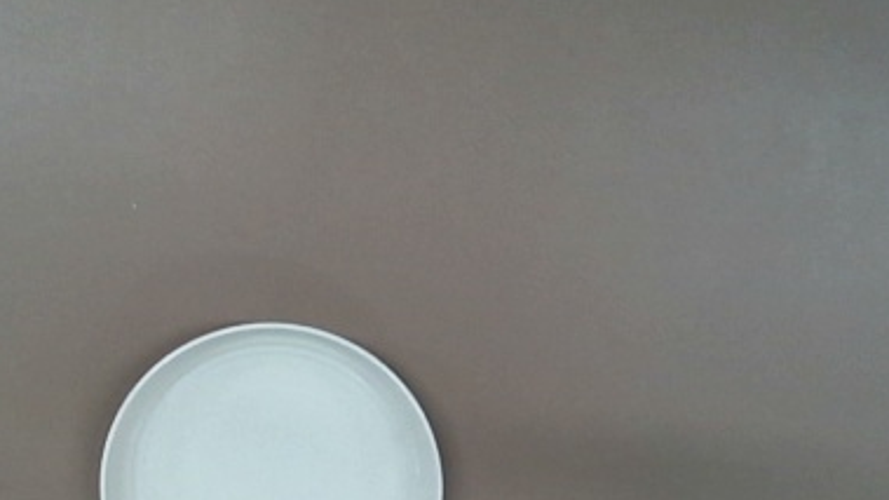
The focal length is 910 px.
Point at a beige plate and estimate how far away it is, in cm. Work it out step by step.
Pixel: (275, 487)
Opposite edges: (99, 487), (442, 487)
Size in pixels = 442 - 99 = 343 px
Physical size ≈ 19.9 cm
Distance = focal length · physical size / size in pixels = 910 · 19.9 / 343 = 52.8 cm
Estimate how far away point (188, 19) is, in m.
0.51
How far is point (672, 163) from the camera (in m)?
0.51
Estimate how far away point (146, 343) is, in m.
0.54
